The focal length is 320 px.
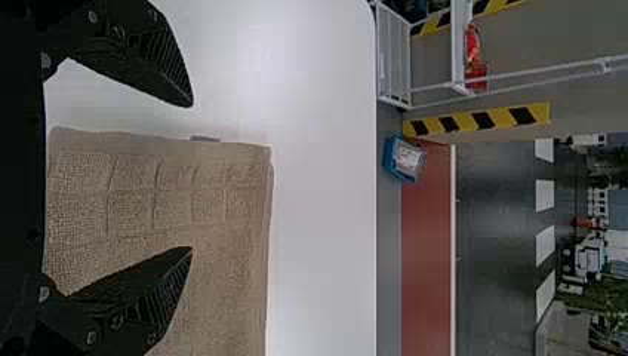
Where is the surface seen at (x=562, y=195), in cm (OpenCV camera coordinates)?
(580.5, 43.2, 743.5)

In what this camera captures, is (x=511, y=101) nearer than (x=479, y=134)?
Yes

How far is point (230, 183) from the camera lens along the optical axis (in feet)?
0.890

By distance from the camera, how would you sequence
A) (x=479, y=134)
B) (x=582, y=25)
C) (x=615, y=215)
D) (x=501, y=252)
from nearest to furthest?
1. (x=582, y=25)
2. (x=479, y=134)
3. (x=501, y=252)
4. (x=615, y=215)

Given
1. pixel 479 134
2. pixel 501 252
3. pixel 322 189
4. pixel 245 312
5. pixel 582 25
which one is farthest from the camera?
pixel 501 252

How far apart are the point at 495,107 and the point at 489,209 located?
2.180m

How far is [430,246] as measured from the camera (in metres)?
2.438

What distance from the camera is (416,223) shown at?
228.6 centimetres

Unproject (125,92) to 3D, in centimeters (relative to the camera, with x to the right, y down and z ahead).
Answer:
(-13.7, -6.1, 23.2)

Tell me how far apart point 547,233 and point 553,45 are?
583.1cm

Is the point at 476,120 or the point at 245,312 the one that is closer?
the point at 245,312

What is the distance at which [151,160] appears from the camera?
8.83 inches

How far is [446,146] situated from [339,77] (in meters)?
2.533

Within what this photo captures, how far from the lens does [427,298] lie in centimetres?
238.4

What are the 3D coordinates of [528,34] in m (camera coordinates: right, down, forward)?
(1.090, -0.722, 1.618)

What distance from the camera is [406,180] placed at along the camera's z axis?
6.583 feet

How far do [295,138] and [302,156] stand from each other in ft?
0.071

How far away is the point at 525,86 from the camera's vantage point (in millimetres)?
1536

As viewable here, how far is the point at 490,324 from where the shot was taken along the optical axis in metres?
3.511

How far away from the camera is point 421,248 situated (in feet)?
7.647

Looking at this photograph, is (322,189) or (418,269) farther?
(418,269)

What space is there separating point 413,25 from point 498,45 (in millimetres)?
545

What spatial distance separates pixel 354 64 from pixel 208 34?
0.659 feet
